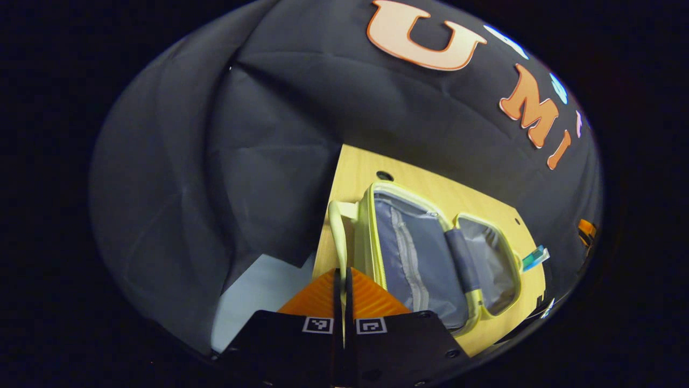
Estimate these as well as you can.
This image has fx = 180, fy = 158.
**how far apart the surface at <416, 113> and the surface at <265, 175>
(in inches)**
21.2 inches

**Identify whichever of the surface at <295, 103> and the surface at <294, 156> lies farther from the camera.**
the surface at <294, 156>

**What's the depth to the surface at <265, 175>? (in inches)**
21.1 inches

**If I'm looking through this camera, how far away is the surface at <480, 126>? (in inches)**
16.0 inches

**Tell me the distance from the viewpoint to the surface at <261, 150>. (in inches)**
18.7 inches

